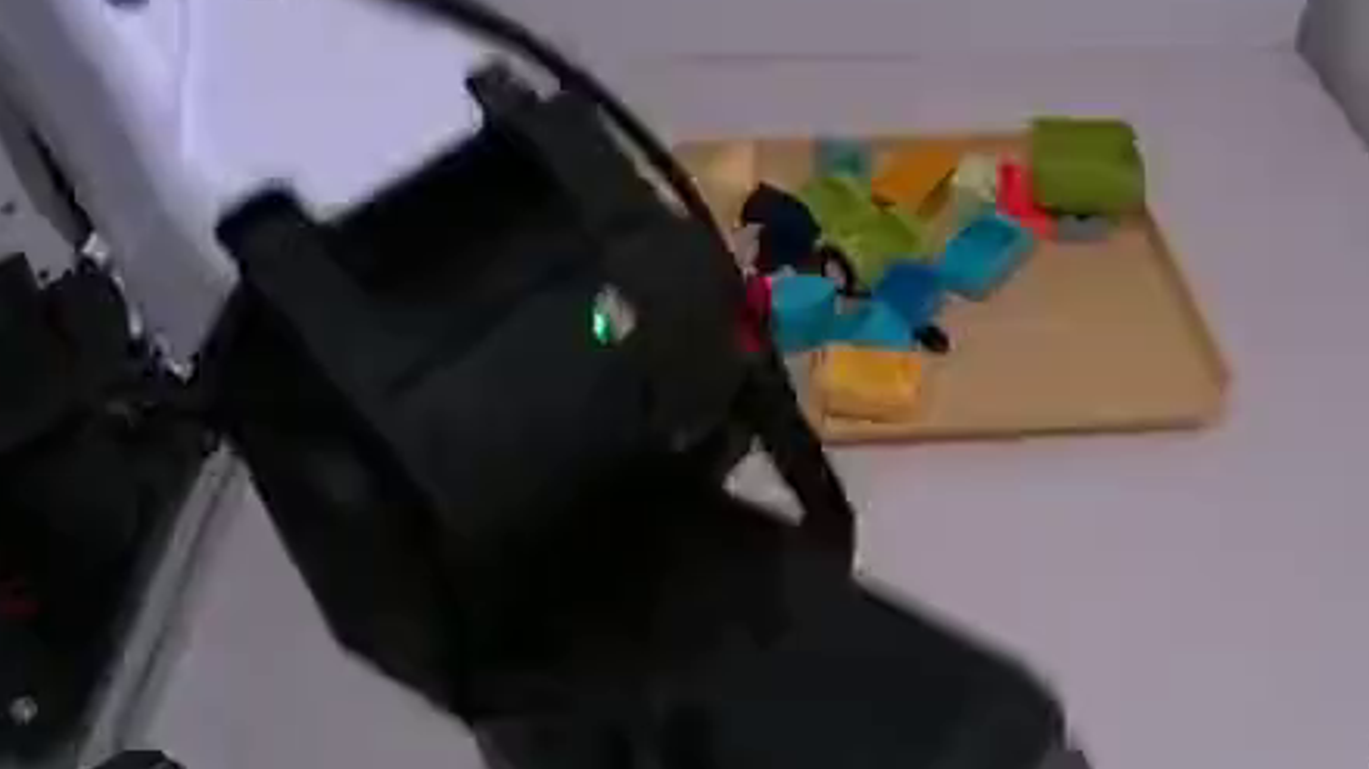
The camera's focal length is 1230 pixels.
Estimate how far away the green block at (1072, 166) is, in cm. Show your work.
True size: about 6.5 cm
Edges: (1031, 166), (1143, 166)
Size in the image = 1143 - 1031 = 112 px
Depth = focal length * true size / size in the image = 1230 * 6.5 / 112 = 71.4 cm
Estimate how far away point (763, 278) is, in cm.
67.1
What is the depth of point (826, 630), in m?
0.20
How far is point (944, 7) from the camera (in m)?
0.89
